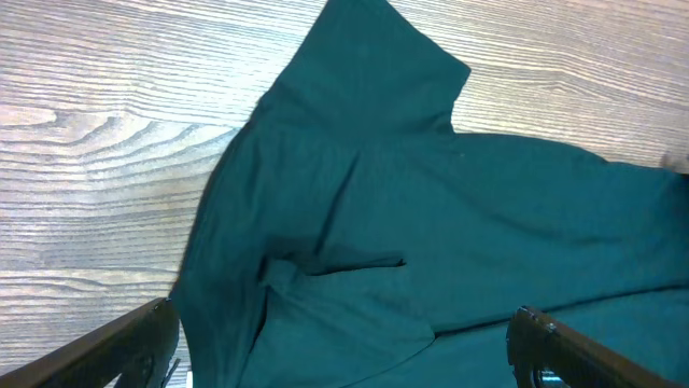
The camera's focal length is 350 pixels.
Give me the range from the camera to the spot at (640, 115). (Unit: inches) 17.2
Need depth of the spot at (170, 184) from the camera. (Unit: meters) 0.288
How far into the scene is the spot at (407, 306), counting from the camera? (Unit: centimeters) 34.4
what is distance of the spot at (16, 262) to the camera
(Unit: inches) 10.2
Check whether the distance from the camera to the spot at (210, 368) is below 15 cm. No
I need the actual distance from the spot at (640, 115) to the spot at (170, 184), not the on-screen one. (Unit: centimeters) 54.5
